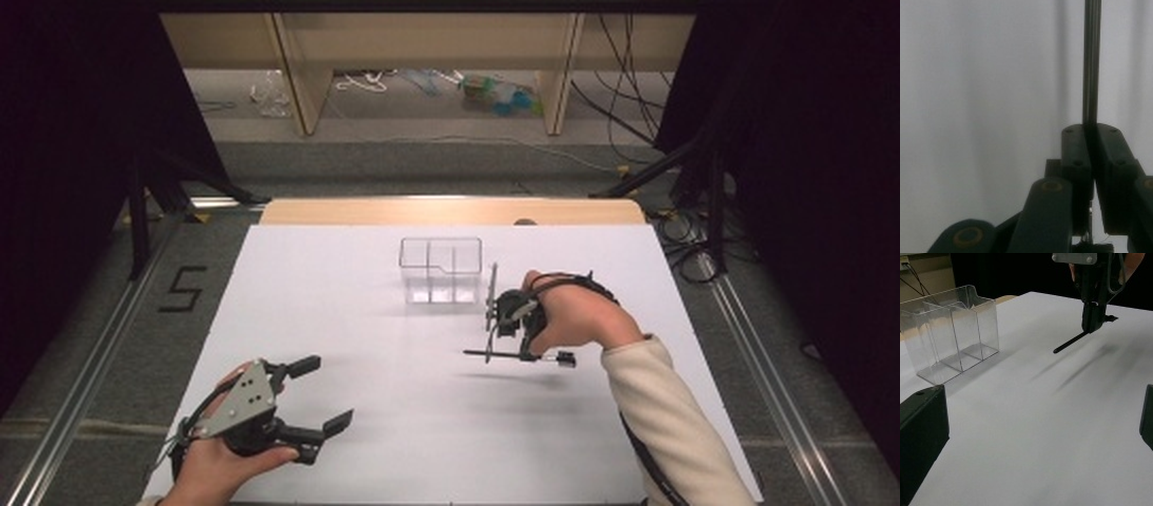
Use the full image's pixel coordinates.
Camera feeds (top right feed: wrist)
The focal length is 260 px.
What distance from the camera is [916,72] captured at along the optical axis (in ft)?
0.512

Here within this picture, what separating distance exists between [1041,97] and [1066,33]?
3.8 cm

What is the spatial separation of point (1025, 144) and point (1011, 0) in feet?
0.265

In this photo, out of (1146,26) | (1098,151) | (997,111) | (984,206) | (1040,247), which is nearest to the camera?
(1040,247)

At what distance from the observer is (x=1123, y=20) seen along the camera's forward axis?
12.9 centimetres

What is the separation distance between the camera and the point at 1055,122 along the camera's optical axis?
0.497 feet

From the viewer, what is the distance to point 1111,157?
2.88 inches

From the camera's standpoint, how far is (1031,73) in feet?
0.477

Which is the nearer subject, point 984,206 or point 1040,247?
point 1040,247

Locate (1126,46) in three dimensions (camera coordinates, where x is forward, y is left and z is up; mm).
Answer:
(133, -55, 44)

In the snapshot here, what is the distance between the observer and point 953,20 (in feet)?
0.473

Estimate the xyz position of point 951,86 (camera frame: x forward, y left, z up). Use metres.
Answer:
(0.155, 0.042, 0.023)

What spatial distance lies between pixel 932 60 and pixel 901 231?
122 millimetres

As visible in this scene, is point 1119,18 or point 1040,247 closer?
point 1040,247

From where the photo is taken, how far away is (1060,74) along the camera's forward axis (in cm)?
14.3

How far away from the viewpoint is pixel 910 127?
16.7 cm

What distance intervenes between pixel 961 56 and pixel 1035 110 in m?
0.051
